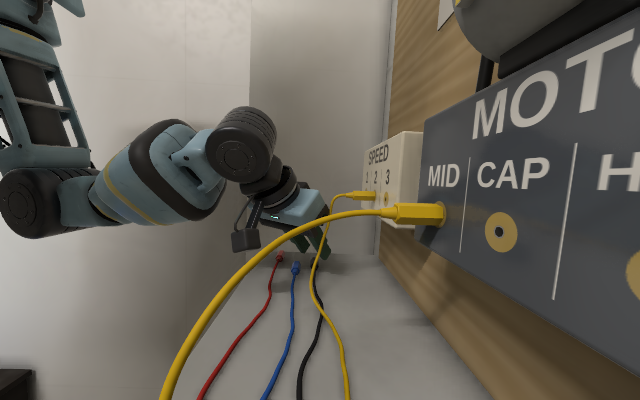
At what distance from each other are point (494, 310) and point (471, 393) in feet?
0.214

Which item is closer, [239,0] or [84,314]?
[239,0]

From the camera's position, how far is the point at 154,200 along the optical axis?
10.00 inches

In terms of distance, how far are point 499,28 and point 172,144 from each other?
0.293 m

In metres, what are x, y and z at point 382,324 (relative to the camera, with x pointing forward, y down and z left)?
(0.253, 0.136, -0.068)

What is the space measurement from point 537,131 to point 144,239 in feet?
2.722

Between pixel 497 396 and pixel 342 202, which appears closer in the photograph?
pixel 497 396

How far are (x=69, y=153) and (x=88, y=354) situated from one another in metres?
0.708

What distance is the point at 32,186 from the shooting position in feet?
0.958

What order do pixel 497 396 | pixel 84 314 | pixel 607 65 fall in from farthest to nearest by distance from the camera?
pixel 84 314 → pixel 497 396 → pixel 607 65

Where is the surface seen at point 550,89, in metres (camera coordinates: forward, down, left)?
(0.086, -0.041, -0.085)

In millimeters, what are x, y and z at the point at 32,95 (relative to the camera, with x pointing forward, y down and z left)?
(322, -145, 400)

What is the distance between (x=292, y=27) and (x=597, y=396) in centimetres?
63.9

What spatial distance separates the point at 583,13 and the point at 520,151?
0.151 ft

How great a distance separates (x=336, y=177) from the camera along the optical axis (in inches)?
21.03

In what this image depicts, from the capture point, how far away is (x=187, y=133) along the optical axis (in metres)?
0.290

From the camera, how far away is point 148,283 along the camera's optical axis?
2.206 ft

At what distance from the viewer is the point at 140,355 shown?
0.692 meters

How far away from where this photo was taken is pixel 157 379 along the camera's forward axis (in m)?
0.701

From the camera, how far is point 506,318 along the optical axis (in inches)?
6.35

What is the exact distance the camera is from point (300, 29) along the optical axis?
502 millimetres

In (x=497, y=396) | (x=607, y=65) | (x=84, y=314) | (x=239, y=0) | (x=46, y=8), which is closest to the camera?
(x=607, y=65)

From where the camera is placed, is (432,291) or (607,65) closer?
(607,65)
